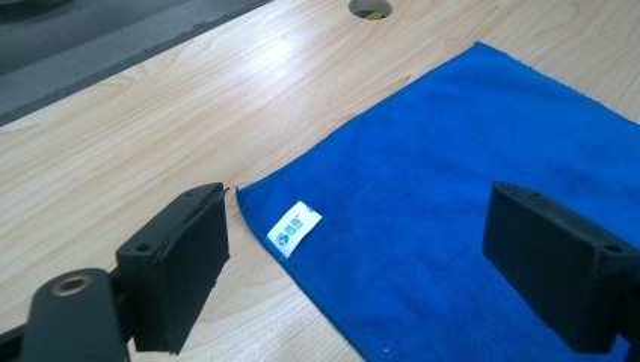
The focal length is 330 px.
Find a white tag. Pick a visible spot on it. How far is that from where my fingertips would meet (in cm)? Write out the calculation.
Where the fingertips would meet: at (348, 202), depth ≈ 11.4 cm
White tag: at (293, 227), depth ≈ 21.8 cm
Forward = object depth - fingertip depth = 21.8 - 11.4 = 10.4 cm
Right of the fingertips ≈ -2.7 cm
Down from the fingertips ≈ 2.3 cm
Total distance = √(forward² + right² + down²) = √(10.4² + (-2.7)² + 2.3²) = 11.0 cm
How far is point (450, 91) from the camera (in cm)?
29.4
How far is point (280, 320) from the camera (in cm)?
18.8
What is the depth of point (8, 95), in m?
1.104
